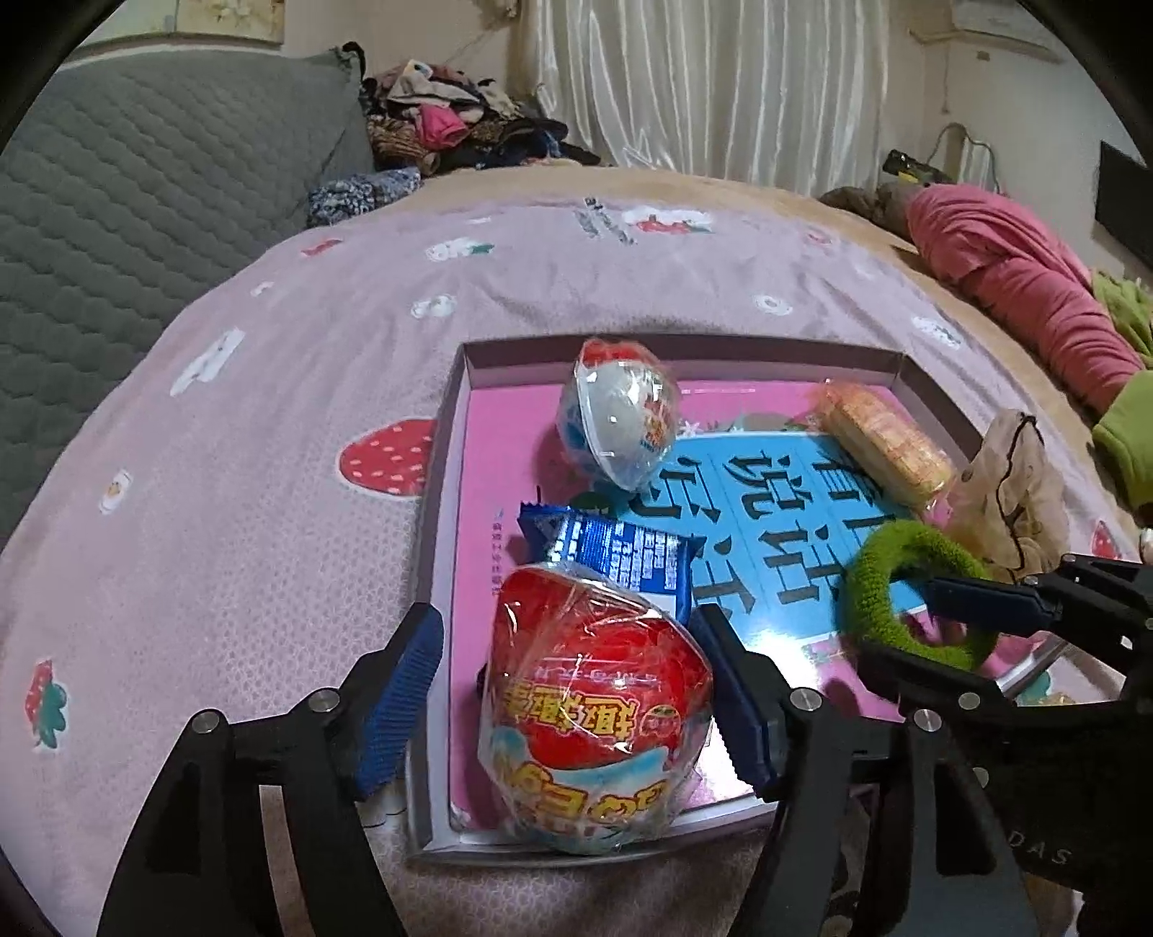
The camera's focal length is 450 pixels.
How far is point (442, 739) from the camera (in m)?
0.118
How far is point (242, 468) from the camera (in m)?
0.198
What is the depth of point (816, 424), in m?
0.229
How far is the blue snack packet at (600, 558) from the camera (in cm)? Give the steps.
Actual span ~ 5.9 cm
Edge pixels: (525, 541), (692, 580)
Apparent span = sqrt((692 - 525)**2 + (580 - 541)**2) = 171 px
Depth = focal length * actual span / apparent span = 450 * 5.9 / 171 = 15.5 cm
